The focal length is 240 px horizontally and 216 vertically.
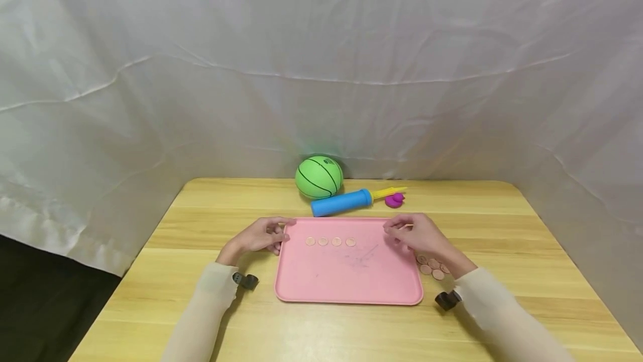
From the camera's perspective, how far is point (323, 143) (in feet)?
2.117

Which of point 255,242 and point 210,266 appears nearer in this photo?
point 210,266

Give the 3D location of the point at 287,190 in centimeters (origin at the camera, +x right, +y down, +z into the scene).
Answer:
(-10.0, 3.3, 72.7)

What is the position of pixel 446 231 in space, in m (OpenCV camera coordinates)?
(0.327, 0.143, 0.620)

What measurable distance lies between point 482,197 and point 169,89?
2.675ft

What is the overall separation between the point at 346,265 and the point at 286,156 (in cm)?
36.4

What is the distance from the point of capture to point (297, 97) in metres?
0.520

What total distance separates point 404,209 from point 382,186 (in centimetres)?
10.3

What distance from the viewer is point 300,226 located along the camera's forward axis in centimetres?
63.5

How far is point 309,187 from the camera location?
0.626 meters

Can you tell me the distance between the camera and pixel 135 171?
1.902 ft

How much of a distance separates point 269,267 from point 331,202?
23.4 cm

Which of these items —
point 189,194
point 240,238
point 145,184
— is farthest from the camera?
point 189,194

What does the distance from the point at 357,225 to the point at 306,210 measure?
5.81 inches

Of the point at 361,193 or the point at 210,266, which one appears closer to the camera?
the point at 210,266

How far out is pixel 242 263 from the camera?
0.569 m

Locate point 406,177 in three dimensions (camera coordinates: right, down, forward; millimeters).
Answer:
(268, -10, 744)

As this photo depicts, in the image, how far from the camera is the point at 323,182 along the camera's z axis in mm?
617

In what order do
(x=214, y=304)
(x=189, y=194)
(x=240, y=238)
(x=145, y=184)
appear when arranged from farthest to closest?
(x=189, y=194), (x=145, y=184), (x=240, y=238), (x=214, y=304)

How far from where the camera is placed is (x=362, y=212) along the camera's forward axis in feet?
2.182

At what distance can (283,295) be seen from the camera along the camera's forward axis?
0.505 meters

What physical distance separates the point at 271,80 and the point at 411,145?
0.373 meters

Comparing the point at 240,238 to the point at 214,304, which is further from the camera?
the point at 240,238
